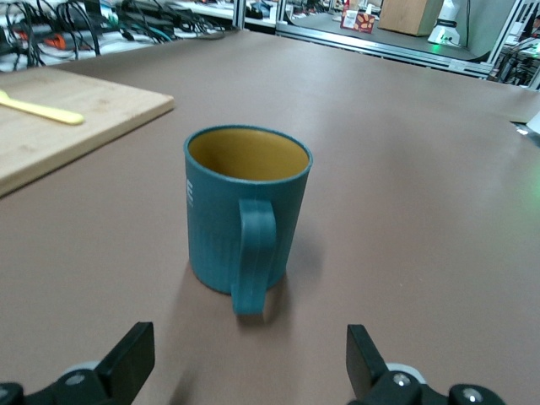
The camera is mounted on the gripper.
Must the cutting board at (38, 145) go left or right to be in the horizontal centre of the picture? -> Right
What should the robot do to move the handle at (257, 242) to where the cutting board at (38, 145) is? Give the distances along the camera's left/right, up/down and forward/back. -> Left by 23.0 centimeters, up by 8.0 centimeters, forward by 15.9 centimeters
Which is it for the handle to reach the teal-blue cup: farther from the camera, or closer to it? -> Farther
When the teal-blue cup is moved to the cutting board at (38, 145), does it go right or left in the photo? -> Left
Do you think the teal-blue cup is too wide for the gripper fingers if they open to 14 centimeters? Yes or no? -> No
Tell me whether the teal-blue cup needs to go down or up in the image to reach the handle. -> Down
